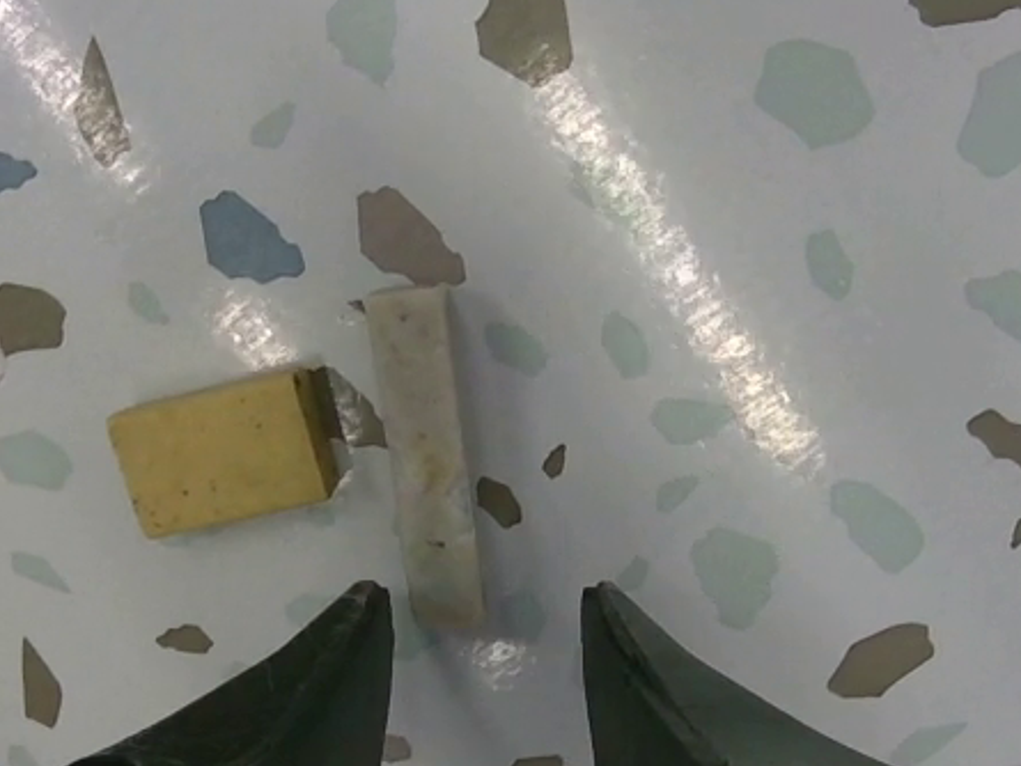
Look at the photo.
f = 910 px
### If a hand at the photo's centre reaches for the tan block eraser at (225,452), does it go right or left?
left

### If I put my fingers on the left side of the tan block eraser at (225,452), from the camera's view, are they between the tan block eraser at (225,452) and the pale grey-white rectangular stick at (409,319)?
no

